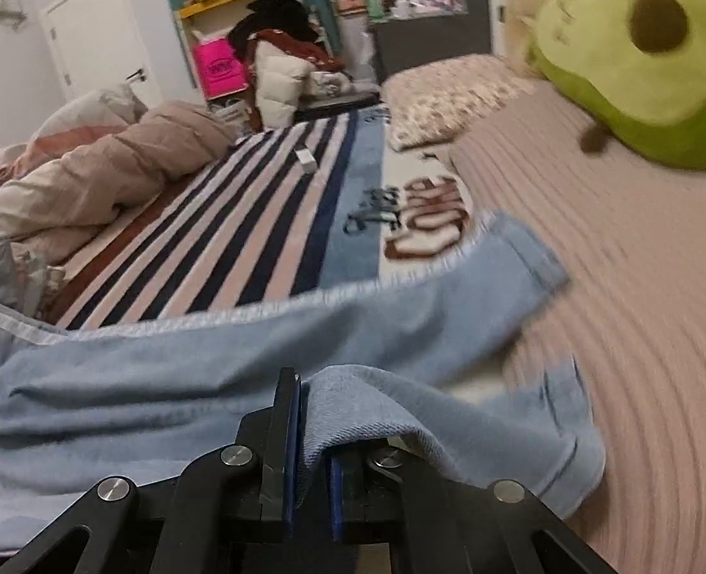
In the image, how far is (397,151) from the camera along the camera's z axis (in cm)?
73.3

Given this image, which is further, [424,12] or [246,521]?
[424,12]

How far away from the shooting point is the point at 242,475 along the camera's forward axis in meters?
0.072

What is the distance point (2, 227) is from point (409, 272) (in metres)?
0.768

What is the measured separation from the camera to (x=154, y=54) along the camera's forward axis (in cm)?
238.4

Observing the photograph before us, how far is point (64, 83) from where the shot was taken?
241.6 centimetres

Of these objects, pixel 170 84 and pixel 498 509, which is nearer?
pixel 498 509

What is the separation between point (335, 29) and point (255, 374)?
273.6 cm

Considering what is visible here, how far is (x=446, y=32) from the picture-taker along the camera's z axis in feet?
3.628

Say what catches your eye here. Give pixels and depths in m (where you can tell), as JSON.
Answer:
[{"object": "pants", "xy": [135, 394], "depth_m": 0.285}, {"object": "bed", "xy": [697, 356]}, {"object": "avocado plush", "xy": [652, 55]}]

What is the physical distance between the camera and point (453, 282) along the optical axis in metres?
0.307

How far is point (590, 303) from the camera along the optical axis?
21.9cm

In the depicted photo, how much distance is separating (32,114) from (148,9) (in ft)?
4.138

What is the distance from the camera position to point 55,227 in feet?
2.093

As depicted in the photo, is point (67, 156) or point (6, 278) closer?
point (6, 278)

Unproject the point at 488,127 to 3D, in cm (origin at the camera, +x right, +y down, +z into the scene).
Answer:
(19.8, -22.3, 50.6)

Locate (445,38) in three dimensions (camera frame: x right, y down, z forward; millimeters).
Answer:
(338, -829, 1118)

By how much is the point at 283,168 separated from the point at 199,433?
0.667 metres
